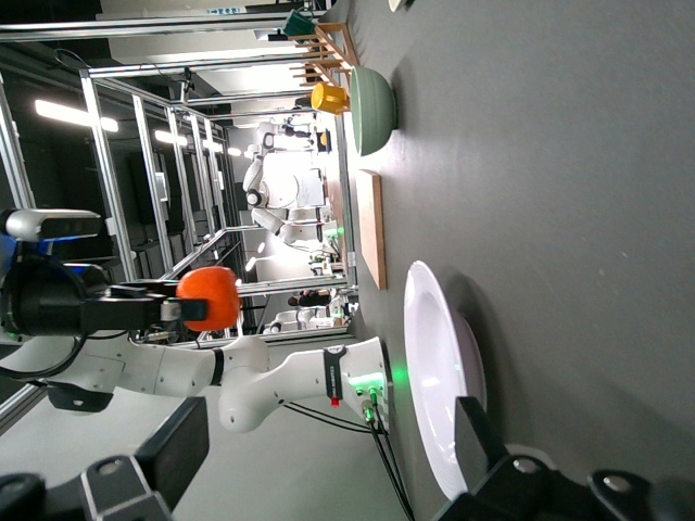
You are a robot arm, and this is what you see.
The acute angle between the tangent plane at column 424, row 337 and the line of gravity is 53 deg.
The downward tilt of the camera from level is 4 deg.
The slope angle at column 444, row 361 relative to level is 9 deg.
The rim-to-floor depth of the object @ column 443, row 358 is 3.0 cm.
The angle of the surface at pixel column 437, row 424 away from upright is 57 deg.
